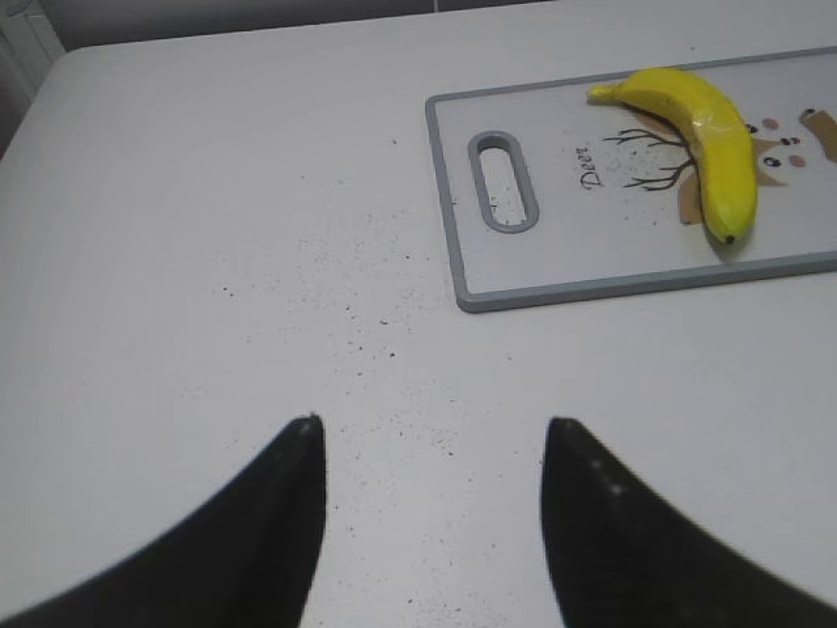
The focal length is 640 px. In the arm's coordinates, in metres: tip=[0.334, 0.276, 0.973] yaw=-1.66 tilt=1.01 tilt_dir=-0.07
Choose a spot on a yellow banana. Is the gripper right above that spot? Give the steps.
Yellow banana: at (706, 145)
Going straight down, the gripper lands: below the image
Offset right in the image ~ 0.186 m
Offset up in the image ~ 0.306 m
Image right, in the arm's axes = (cos(yaw), sin(yaw)) = (cos(-1.66), sin(-1.66)) = (-0.089, -0.996)
Image up, in the arm's axes = (-sin(yaw), cos(yaw)) = (0.996, -0.089)
Move = offset right * image right + offset up * image up = 0.186 * (-0.089, -0.996) + 0.306 * (0.996, -0.089) = (0.288, -0.212) m
New position = tip + move = (0.334, 0.276) + (0.288, -0.212) = (0.622, 0.064) m
Length of the move = sqrt(0.288**2 + (-0.212)**2) = 0.358 m
Lined up (within 0.02 m)? 0.358 >= 0.02, so no
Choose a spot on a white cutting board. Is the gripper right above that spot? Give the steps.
White cutting board: at (549, 270)
Going straight down, the gripper lands: below the image
Offset right in the image ~ 0.076 m
Offset up in the image ~ 0.222 m
Image right, in the arm's axes = (cos(yaw), sin(yaw)) = (cos(-1.66), sin(-1.66)) = (-0.089, -0.996)
Image up, in the arm's axes = (-sin(yaw), cos(yaw)) = (0.996, -0.089)
Move = offset right * image right + offset up * image up = 0.076 * (-0.089, -0.996) + 0.222 * (0.996, -0.089) = (0.214, -0.095) m
New position = tip + move = (0.334, 0.276) + (0.214, -0.095) = (0.548, 0.181) m
Length of the move = sqrt(0.214**2 + (-0.095)**2) = 0.234 m
Lined up (within 0.02 m)? 0.234 >= 0.02, so no
